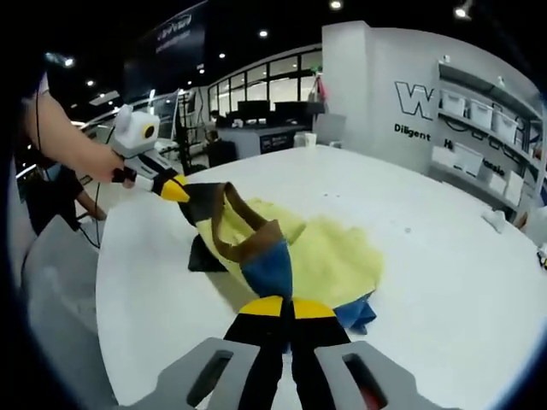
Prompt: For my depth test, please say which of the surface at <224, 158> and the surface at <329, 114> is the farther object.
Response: the surface at <224, 158>

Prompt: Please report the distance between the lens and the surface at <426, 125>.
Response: 1.58 meters

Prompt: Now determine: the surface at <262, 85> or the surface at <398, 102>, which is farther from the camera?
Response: the surface at <262, 85>

